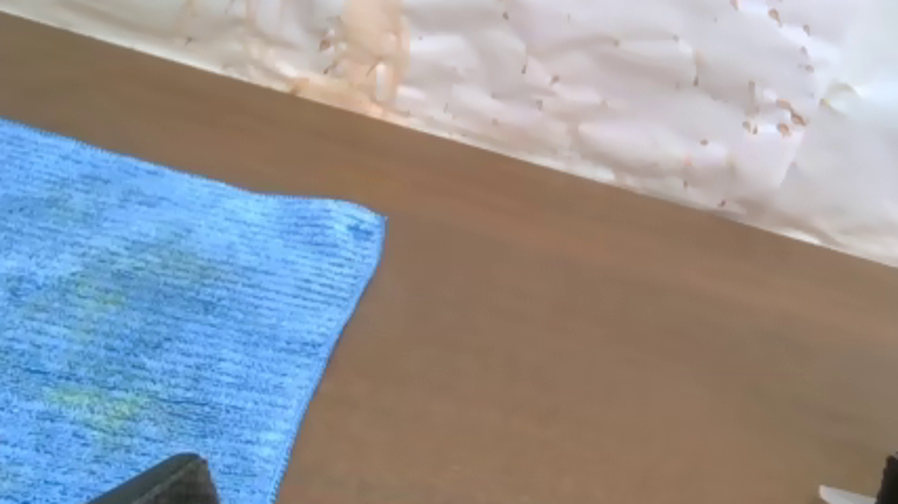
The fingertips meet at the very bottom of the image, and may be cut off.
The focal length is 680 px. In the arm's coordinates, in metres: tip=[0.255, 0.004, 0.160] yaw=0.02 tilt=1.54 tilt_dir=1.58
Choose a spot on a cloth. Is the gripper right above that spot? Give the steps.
Cloth: pixel (62, 387)
Going straight down, the gripper lands: below the image
Offset right in the image ≈ -0.161 m
Offset up in the image ≈ 0.138 m
Image right, in the arm's axes = (cos(yaw), sin(yaw)) = (cos(0.02), sin(0.02)) = (1.000, 0.020)
Image up, in the arm's axes = (-sin(yaw), cos(yaw)) = (-0.020, 1.000)
Move = offset right · image right + offset up · image up = -0.161 · (1.000, 0.020) + 0.138 · (-0.020, 1.000) = (-0.164, 0.135) m
Target = tip + move = (0.255, 0.004) + (-0.164, 0.135) = (0.091, 0.139) m
Length of the move = √((-0.164)² + 0.135²) = 0.212 m
Lined up (within 0.02 m)? 0.212 ≥ 0.02, so no
